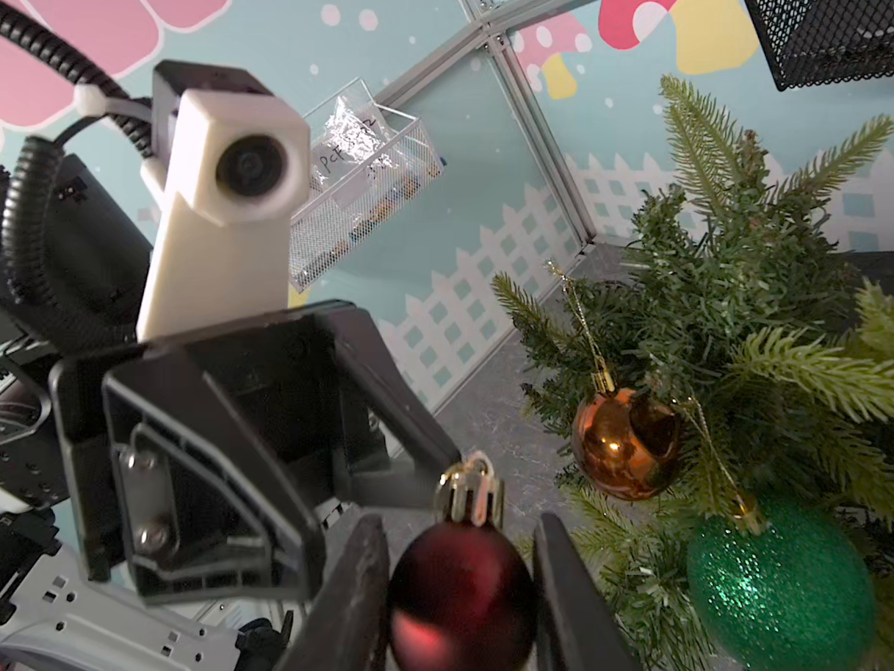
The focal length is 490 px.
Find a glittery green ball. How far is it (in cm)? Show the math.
Location: (781, 586)
Endpoints: (705, 626), (864, 566)
Size in the image = √((864 − 705)² + (626 − 566)²) = 170 px
True size ≈ 5.6 cm
Distance = focal length × true size / size in the image = 490 × 5.6 / 170 = 16.1 cm
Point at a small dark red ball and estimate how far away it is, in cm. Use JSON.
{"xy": [463, 601], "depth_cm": 8.4}
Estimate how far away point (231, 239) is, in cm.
16.5
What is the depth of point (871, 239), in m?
0.572
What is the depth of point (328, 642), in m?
0.064
